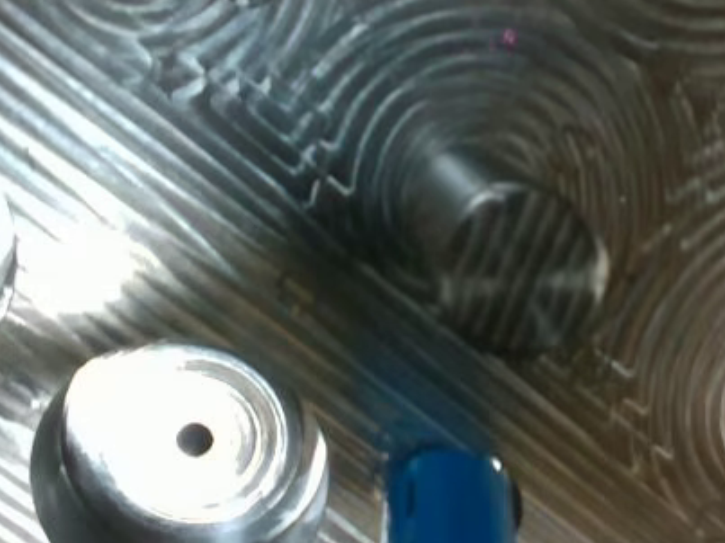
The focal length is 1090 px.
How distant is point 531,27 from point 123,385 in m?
0.07

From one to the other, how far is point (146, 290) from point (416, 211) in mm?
38

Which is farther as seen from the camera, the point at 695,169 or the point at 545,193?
the point at 695,169

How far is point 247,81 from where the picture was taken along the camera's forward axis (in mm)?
142

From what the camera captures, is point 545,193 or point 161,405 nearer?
point 545,193

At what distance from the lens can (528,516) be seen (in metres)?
0.16

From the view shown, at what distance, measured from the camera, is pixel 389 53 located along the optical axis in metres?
0.14

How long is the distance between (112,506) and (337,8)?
7.5cm

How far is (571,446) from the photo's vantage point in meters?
0.15

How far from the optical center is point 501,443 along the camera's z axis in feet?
0.51

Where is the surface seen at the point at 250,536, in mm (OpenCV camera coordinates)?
(-16, 38, 157)

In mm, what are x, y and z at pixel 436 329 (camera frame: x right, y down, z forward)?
(10, 8, 151)

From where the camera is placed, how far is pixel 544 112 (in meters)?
0.14

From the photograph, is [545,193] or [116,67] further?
[116,67]

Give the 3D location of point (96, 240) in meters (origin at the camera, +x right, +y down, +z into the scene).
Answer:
(-0.035, -0.004, 0.146)

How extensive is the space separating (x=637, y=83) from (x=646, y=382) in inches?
1.62

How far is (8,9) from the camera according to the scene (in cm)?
13.9

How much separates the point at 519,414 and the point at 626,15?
5.5cm

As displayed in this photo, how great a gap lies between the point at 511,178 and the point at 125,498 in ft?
0.23

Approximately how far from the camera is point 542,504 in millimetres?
156

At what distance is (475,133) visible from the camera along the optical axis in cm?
14.5
